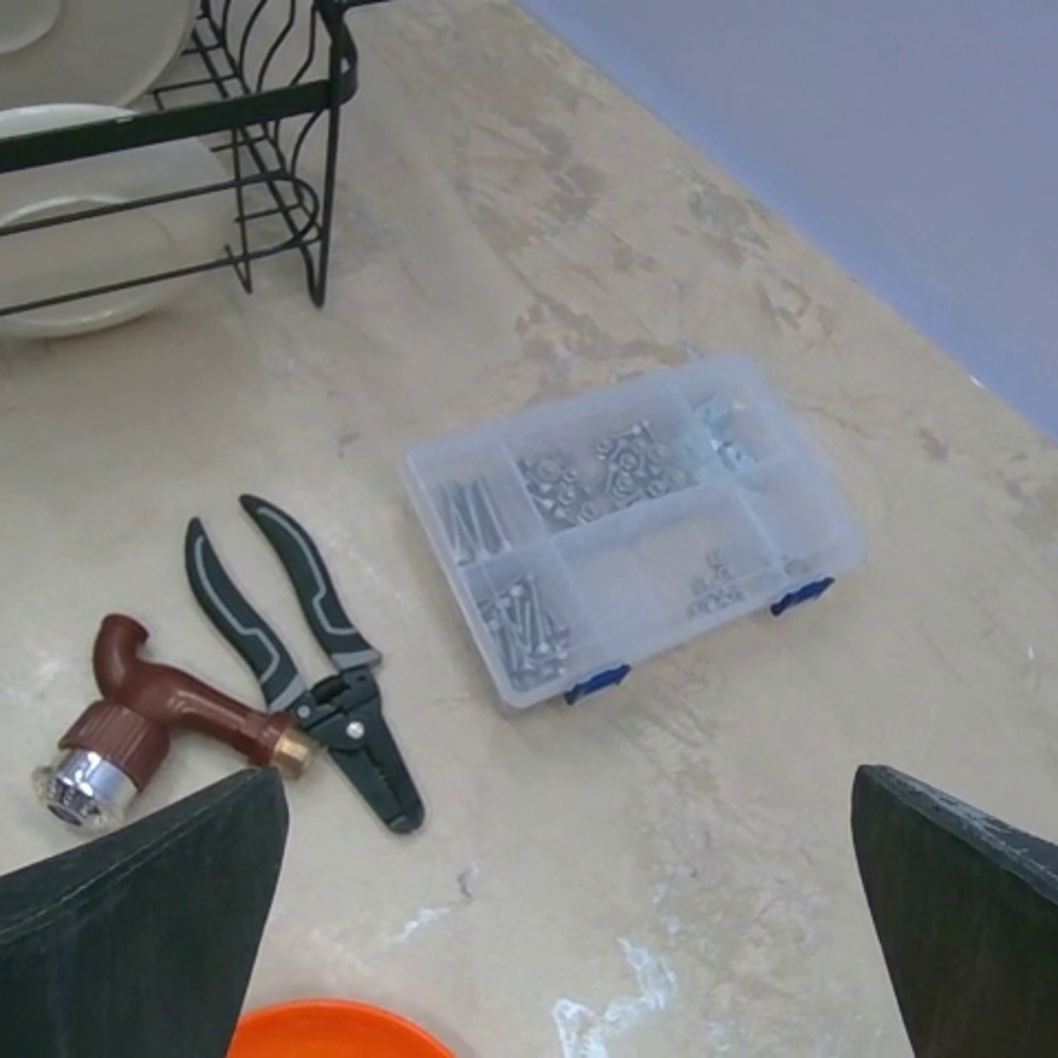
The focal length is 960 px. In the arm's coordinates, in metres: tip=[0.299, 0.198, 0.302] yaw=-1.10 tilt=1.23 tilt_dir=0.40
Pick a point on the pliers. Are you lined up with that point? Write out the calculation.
Pliers: pixel (333, 706)
Spot straight below the gripper: (421, 949)
Offset right in the picture ≈ -0.046 m
Offset up in the picture ≈ 0.099 m
Picture right, in the arm's axes = (cos(yaw), sin(yaw)) = (cos(-1.10), sin(-1.10)) = (0.454, -0.891)
Picture up, in the arm's axes = (-sin(yaw), cos(yaw)) = (0.891, 0.454)
Move = offset right × picture right + offset up × picture up = -0.046 × (0.454, -0.891) + 0.099 × (0.891, 0.454) = (0.067, 0.086) m
New position = tip + move = (0.299, 0.198) + (0.067, 0.086) = (0.366, 0.284) m
Distance to move = √(0.067² + 0.086²) = 0.109 m
Lined up (within 0.02 m)? 0.109 ≥ 0.02, so no
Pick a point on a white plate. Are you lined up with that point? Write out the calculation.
White plate: pixel (16, 270)
Spot straight below the gripper: (421, 949)
Offset right in the picture ≈ -0.195 m
Offset up in the picture ≈ 0.254 m
Picture right, in the arm's axes = (cos(yaw), sin(yaw)) = (cos(-1.10), sin(-1.10)) = (0.454, -0.891)
Picture up, in the arm's axes = (-sin(yaw), cos(yaw)) = (0.891, 0.454)
Move = offset right × picture right + offset up × picture up = -0.195 × (0.454, -0.891) + 0.254 × (0.891, 0.454) = (0.138, 0.289) m
New position = tip + move = (0.299, 0.198) + (0.138, 0.289) = (0.437, 0.487) m
Distance to move = √(0.138² + 0.289²) = 0.320 m
Lined up (within 0.02 m)? 0.320 ≥ 0.02, so no
